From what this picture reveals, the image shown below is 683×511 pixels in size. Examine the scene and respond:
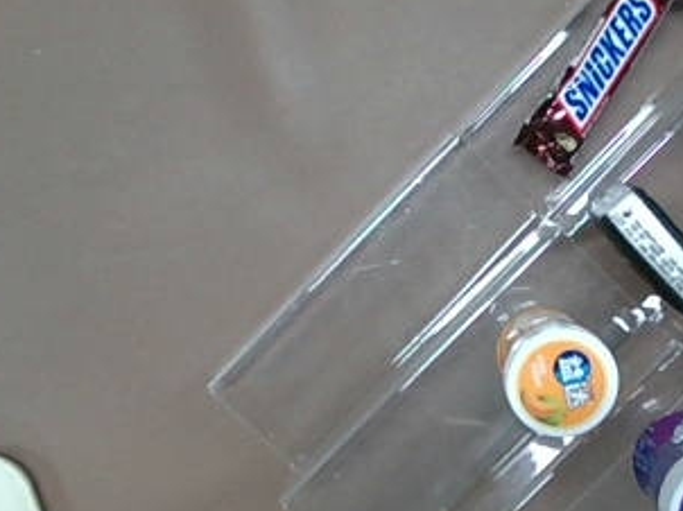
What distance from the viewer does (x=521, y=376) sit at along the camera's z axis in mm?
376

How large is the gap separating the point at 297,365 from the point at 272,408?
3.3 cm

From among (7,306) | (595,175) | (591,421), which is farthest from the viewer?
(7,306)

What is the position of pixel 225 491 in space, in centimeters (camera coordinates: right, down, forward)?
(-7.4, 15.2, 58.6)

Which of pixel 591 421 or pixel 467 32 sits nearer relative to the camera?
pixel 591 421

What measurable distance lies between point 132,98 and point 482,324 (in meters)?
0.255

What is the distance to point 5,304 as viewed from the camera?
592 millimetres

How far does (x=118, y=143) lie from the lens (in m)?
0.580

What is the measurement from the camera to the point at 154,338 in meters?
0.585

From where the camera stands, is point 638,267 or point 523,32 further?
point 523,32

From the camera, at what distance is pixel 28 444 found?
59.8 centimetres

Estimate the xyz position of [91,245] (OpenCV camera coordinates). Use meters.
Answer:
(-0.152, -0.006, 0.585)

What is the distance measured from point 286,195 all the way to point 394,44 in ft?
0.378

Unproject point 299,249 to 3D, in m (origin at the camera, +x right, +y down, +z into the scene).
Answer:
(-0.025, -0.003, 0.571)

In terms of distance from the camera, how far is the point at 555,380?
0.370 meters

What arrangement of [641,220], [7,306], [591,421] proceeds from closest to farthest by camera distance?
[591,421]
[641,220]
[7,306]

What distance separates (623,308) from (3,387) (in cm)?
39.1

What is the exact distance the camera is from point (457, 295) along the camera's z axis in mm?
558

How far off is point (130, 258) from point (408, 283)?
0.569 feet

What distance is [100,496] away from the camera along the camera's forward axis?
1.954ft

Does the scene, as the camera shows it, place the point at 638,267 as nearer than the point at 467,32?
Yes

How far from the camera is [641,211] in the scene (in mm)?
423

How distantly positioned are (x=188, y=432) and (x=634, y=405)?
0.923 ft
